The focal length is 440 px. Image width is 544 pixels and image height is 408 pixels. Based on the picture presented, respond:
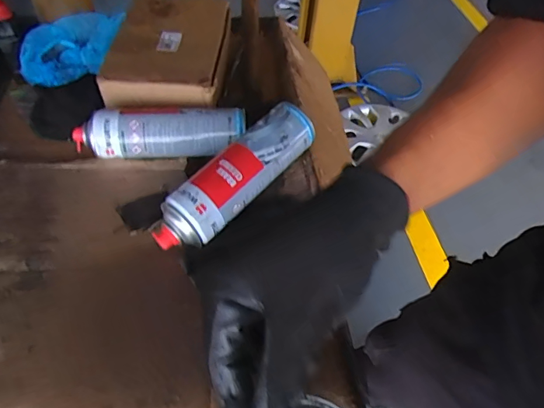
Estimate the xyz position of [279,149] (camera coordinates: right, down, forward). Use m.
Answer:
(0.009, -0.062, 0.506)

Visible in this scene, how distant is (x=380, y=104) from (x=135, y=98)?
154.7cm

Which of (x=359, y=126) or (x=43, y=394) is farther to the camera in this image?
(x=359, y=126)

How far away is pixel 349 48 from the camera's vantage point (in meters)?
2.03

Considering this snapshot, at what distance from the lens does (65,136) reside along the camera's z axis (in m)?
0.63

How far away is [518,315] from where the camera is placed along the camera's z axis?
0.40 m

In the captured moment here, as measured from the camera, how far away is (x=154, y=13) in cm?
68.3

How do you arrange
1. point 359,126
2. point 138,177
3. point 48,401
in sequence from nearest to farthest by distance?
point 48,401, point 138,177, point 359,126

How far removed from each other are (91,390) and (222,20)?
0.55 metres

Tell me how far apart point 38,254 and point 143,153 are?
0.18m

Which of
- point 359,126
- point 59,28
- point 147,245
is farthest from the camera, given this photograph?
point 359,126

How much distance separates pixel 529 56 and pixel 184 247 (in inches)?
14.29

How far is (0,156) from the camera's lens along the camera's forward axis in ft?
1.93

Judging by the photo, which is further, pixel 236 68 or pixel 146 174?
pixel 236 68

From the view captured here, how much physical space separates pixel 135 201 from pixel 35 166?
0.471ft

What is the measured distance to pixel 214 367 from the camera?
24.7 cm

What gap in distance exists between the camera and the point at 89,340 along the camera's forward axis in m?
0.43

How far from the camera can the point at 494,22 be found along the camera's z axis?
0.34 metres

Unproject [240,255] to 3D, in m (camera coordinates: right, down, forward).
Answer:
(-0.018, 0.029, 0.252)

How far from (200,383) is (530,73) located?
0.36 meters

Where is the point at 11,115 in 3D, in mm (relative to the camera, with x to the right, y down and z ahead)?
(-383, -131, 647)

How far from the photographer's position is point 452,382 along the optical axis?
0.47 meters

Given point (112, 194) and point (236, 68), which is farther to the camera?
point (236, 68)
